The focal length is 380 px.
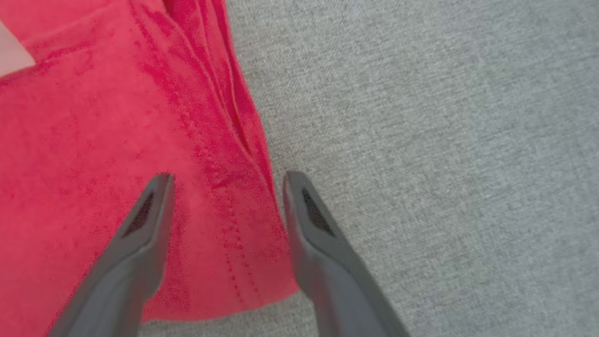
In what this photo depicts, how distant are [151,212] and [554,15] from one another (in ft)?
0.479

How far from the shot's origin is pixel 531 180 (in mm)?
126

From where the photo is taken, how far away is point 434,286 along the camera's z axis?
0.385 ft

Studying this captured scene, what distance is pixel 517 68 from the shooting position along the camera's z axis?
133mm

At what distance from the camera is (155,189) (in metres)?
0.095

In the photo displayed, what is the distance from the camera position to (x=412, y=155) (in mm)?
123

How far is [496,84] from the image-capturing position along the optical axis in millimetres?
131

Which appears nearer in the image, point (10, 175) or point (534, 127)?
point (10, 175)

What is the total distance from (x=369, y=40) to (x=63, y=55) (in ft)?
0.336

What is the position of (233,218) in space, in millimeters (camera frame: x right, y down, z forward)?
(-20, 15, 112)

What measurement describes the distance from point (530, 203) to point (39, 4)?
0.573 ft

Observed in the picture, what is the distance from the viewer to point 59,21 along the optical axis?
120mm

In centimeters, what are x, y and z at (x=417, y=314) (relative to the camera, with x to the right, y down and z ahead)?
(3.4, 4.3, 11.5)

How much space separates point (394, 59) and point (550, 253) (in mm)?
75

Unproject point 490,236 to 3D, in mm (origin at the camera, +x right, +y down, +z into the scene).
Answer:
(56, 20, 122)

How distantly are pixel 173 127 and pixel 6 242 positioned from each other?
63 mm

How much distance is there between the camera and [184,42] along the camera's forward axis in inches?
4.58

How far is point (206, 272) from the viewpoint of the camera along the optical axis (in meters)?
0.110

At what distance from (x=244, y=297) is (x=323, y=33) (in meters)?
0.089
